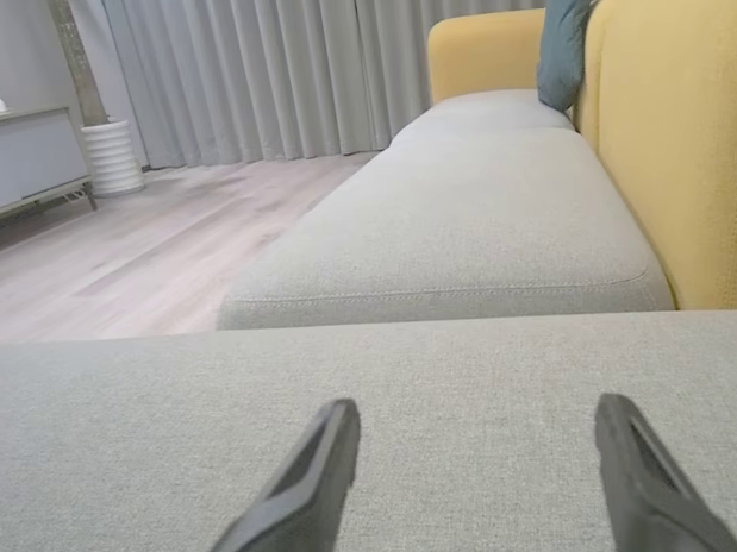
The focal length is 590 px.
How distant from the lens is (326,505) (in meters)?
0.084

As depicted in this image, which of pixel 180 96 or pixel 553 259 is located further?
pixel 180 96

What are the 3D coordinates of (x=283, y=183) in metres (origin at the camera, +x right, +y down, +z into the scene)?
(-0.430, -0.472, 3.323)

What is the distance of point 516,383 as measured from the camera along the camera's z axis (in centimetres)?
36.2

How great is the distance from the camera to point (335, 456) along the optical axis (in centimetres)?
9.2

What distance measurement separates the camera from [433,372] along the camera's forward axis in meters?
0.394

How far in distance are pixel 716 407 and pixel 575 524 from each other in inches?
5.00

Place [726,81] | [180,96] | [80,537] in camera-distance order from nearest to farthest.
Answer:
1. [80,537]
2. [726,81]
3. [180,96]

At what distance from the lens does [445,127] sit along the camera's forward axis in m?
1.784

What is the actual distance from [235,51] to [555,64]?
105.38 inches

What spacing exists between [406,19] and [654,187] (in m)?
3.238

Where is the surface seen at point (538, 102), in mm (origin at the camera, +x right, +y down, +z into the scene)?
(616, -625, 2162)

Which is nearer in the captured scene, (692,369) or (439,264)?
(692,369)

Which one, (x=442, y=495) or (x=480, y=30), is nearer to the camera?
(x=442, y=495)

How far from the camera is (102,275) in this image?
7.126 ft

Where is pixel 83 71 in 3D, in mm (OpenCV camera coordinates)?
(-1472, -1051, 3533)

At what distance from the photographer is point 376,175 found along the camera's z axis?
3.896 ft

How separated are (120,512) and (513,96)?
2358 mm

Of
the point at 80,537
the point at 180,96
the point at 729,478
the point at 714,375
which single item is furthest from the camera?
the point at 180,96

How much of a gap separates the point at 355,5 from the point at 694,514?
4.016m

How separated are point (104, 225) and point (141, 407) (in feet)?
8.926

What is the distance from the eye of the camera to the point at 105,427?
0.403 meters

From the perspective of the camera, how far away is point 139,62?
4.187 meters
